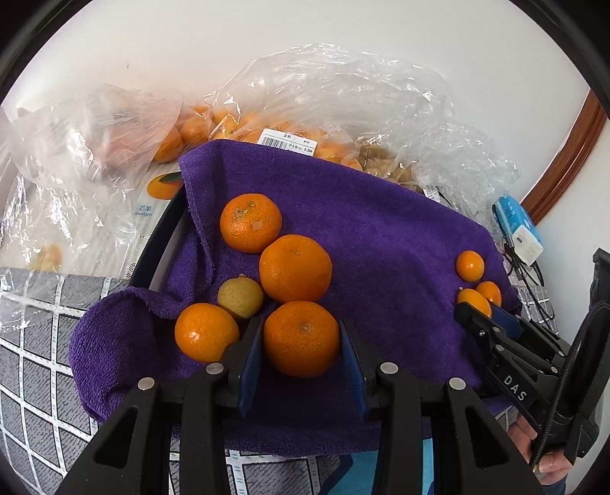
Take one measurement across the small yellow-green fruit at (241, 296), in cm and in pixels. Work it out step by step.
True size ≈ 2.4 cm
Opposite edges: (223, 283), (259, 309)
Size in the image = √((259 - 223)² + (309 - 283)²) = 44 px
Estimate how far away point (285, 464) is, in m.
0.093
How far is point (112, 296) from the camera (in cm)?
7.9
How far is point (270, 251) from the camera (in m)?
0.126
